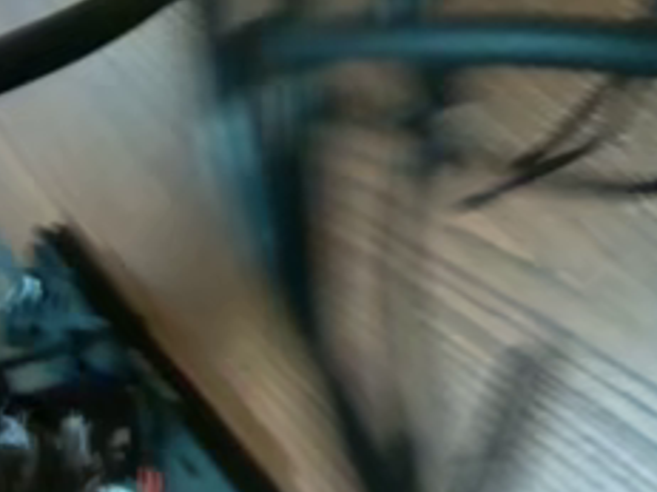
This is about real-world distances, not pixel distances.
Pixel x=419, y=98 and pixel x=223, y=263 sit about 17 centimetres from each other.
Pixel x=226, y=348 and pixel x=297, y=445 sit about 7 centimetres from each other.
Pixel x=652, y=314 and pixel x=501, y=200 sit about 8 centimetres from each other.
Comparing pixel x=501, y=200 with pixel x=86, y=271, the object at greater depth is pixel x=86, y=271.
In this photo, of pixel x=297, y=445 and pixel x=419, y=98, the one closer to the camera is pixel x=419, y=98.
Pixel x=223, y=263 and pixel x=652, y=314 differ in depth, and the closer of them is pixel x=652, y=314.
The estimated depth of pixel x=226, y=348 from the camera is 54 centimetres.
